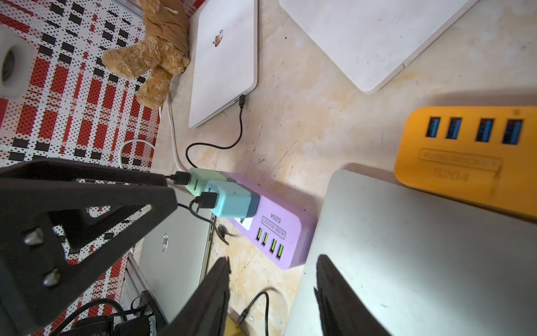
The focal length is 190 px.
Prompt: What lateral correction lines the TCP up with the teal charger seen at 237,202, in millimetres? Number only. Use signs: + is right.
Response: -33

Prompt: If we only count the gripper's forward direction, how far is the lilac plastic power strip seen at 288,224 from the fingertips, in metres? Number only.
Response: 0.073

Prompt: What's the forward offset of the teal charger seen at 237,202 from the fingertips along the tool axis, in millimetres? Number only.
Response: 90

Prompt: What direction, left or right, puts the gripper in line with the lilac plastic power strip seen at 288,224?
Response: right

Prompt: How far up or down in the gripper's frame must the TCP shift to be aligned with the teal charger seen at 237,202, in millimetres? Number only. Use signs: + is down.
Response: 27

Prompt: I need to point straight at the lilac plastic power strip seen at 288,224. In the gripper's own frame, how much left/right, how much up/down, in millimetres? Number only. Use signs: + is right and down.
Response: [16, 38]

